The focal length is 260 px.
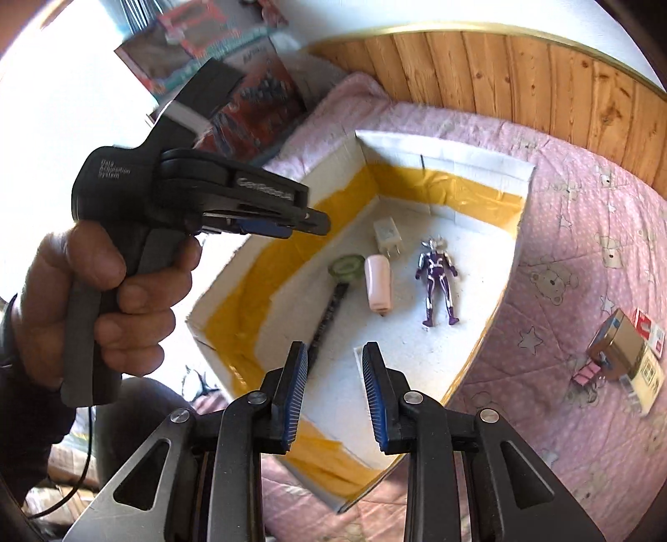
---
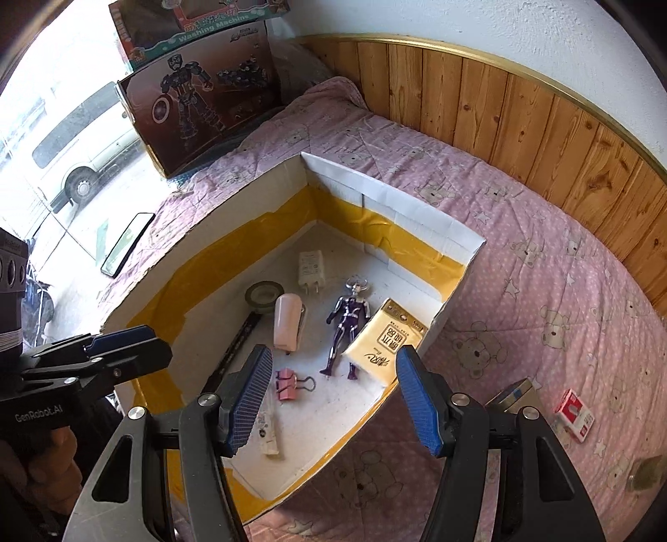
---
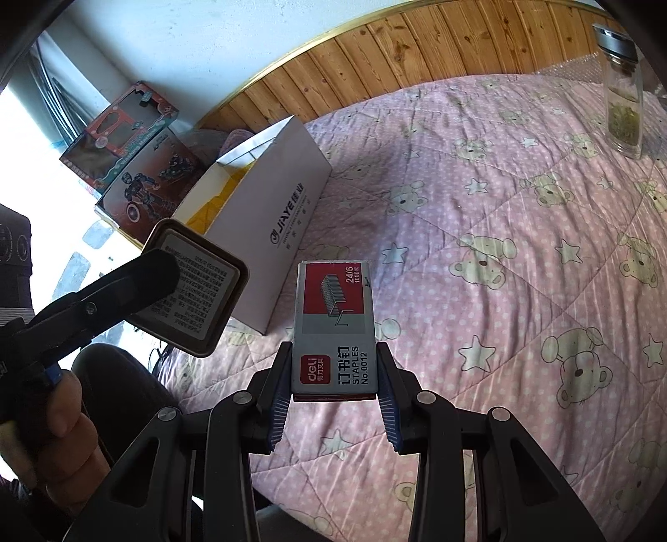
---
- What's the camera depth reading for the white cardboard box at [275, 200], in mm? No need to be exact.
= 299
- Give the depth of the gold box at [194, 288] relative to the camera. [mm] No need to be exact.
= 94
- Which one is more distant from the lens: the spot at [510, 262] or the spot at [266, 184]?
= spot at [266, 184]
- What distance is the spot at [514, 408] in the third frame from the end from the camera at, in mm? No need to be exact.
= 177
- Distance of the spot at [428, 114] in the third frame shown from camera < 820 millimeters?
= yes
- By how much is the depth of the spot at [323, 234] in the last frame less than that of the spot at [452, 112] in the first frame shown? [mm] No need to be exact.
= 126
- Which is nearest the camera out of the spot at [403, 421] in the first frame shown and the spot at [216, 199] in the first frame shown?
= spot at [403, 421] in the first frame shown
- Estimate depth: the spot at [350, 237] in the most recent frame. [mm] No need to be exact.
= 301
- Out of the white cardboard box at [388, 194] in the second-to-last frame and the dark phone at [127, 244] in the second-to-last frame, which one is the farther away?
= dark phone
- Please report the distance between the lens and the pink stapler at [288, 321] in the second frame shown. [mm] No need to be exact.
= 258
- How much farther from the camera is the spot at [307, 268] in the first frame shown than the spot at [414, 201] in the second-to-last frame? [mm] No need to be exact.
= 124
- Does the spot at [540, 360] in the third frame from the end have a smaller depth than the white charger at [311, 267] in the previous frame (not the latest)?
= yes
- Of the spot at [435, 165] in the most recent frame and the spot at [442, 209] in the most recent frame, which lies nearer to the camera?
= spot at [442, 209] in the most recent frame
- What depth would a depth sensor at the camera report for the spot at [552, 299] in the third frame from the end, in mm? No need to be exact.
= 209
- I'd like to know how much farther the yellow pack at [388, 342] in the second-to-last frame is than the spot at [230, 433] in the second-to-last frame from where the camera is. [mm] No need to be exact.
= 171
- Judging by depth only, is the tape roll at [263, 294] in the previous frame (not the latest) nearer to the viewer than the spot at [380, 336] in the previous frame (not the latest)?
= no
